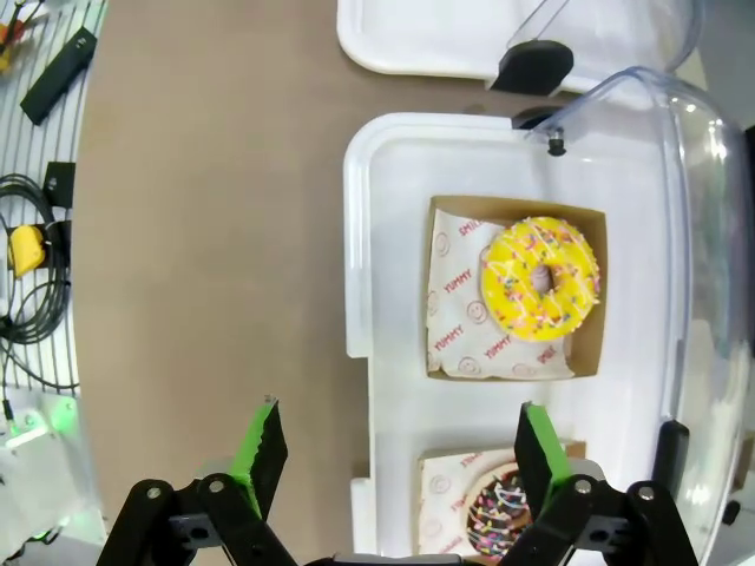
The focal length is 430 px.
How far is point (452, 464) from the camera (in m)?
0.318
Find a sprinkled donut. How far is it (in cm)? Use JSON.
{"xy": [497, 512], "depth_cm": 29.9}
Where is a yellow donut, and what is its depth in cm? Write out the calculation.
Position in the image: (544, 241)
Opposite edges: (540, 217), (540, 340)
Apparent size = 340 - 217 = 123 px
True size ≈ 9.2 cm
Distance from the camera = focal length × true size / apparent size = 430 × 9.2 / 123 = 32.2 cm
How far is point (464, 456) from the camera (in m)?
0.318
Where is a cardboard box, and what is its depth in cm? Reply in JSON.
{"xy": [486, 209], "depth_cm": 31.0}
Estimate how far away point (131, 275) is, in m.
0.318
